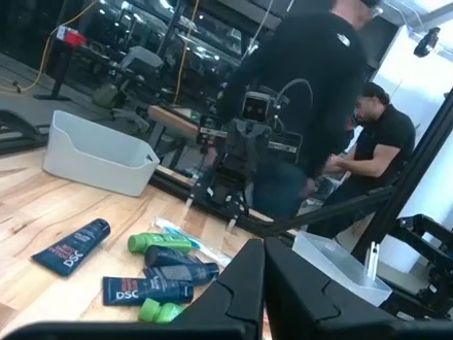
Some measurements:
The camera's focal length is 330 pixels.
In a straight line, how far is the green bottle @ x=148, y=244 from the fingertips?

39.8 centimetres

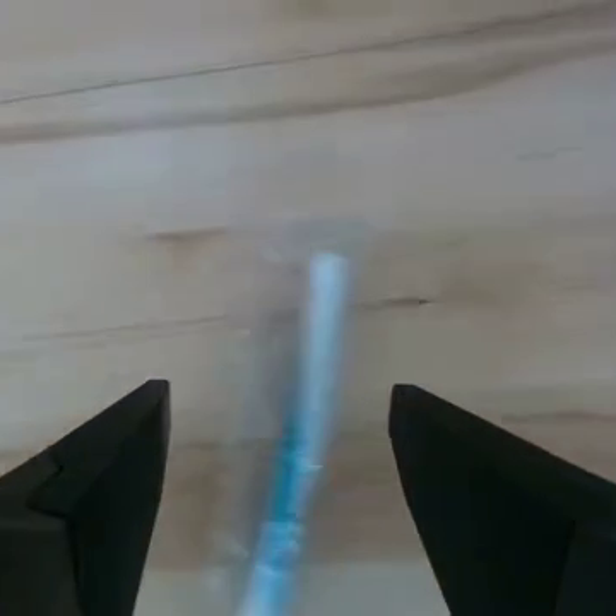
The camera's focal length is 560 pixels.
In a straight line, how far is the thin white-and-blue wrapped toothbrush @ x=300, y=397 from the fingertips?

2.8 centimetres

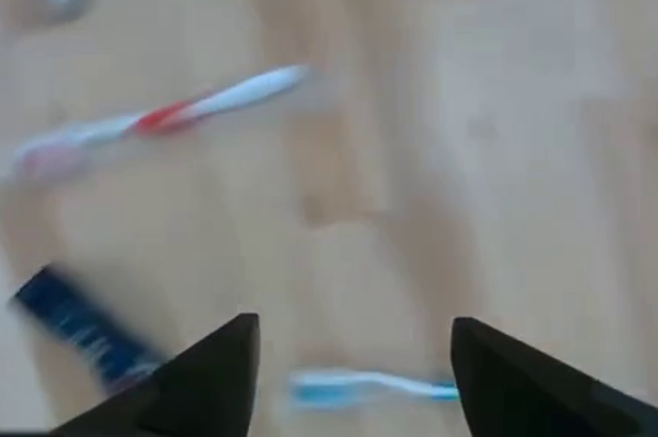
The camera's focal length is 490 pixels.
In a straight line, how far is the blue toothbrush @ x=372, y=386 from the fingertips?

17.3 centimetres

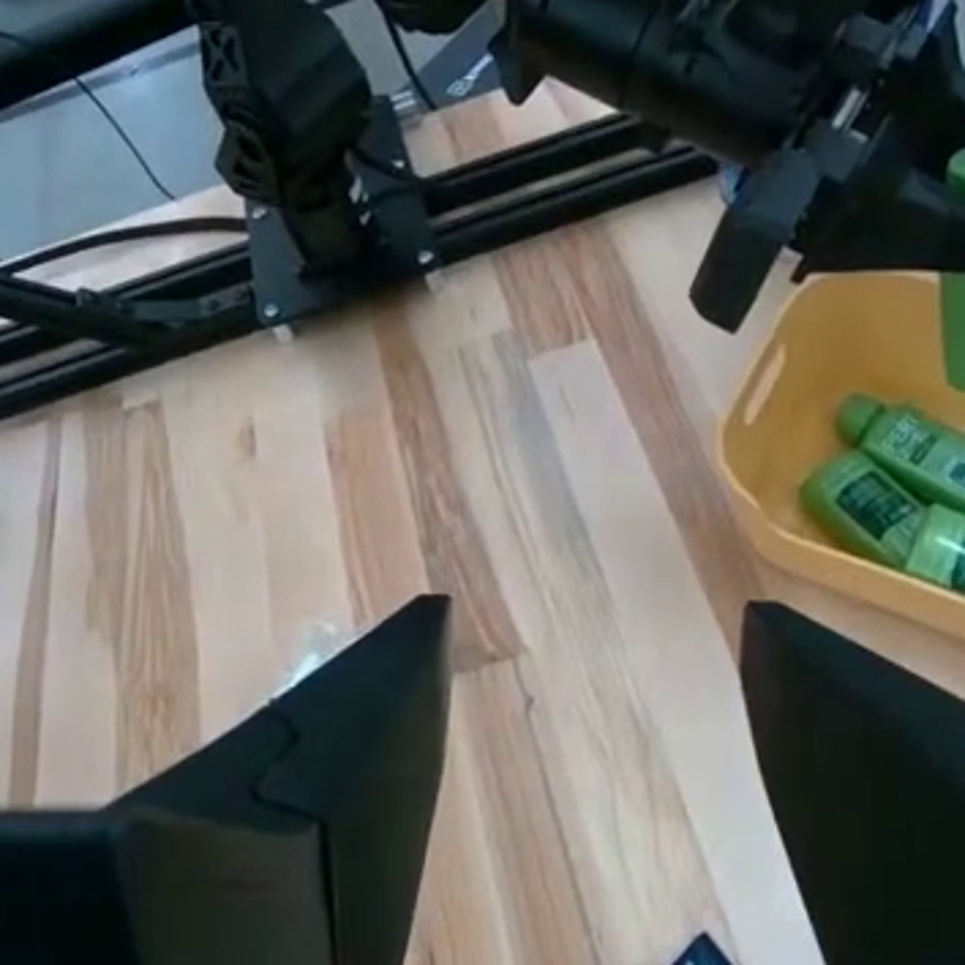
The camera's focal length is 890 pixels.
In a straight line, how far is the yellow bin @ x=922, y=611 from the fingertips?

32.1 centimetres

